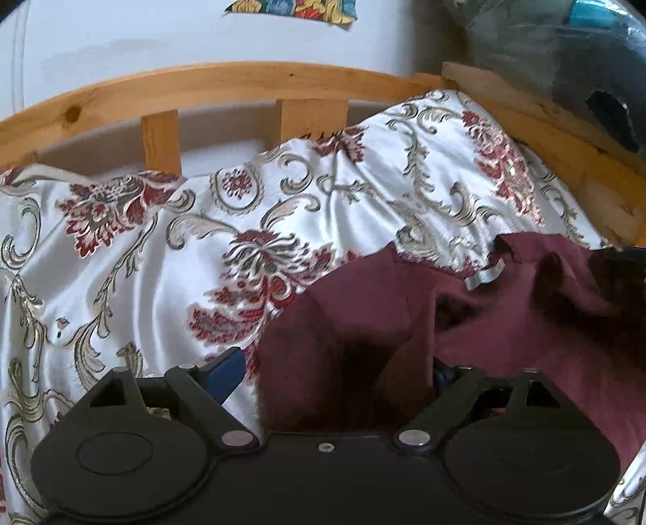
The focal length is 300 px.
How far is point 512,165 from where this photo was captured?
0.377m

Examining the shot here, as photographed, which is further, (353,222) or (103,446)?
(353,222)

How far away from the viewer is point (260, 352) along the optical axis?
0.200 meters

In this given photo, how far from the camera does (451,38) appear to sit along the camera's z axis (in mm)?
519

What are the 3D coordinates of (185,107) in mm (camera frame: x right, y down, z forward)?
(-167, -204, 290)

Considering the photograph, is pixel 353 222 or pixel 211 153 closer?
pixel 353 222

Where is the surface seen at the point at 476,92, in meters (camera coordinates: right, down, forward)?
(0.308, -0.386, 0.483)

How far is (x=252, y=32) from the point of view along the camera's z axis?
0.325 meters

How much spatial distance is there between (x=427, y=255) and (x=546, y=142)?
0.387m

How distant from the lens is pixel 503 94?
0.439 metres

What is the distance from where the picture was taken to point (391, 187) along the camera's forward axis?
1.094 ft

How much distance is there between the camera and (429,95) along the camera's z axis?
15.54 inches

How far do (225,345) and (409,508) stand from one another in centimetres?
17.9

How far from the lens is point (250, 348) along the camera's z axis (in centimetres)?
20.1

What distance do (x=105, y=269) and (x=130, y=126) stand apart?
0.187 m

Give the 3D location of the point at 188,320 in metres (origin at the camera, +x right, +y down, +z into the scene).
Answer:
(-0.101, 0.030, 0.204)

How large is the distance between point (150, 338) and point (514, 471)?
0.220 metres

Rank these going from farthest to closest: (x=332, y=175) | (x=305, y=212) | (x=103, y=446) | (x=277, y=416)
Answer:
(x=332, y=175) > (x=305, y=212) > (x=277, y=416) > (x=103, y=446)

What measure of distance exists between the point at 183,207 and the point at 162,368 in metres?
0.166

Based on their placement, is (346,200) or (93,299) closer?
(93,299)

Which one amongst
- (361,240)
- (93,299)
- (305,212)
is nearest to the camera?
(93,299)

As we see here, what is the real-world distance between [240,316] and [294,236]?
0.098 metres

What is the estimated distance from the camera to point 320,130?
423 millimetres
